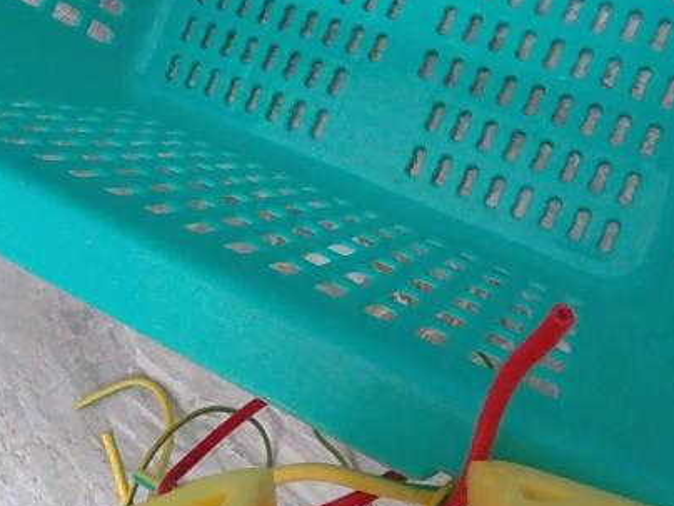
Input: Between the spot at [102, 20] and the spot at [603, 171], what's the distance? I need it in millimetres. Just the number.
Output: 173
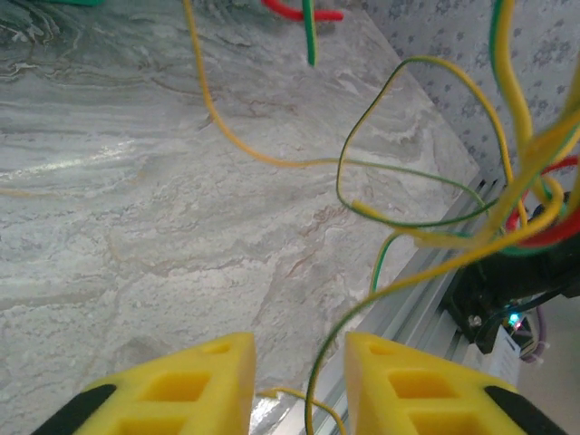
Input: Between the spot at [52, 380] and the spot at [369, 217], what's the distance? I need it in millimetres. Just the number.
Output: 268
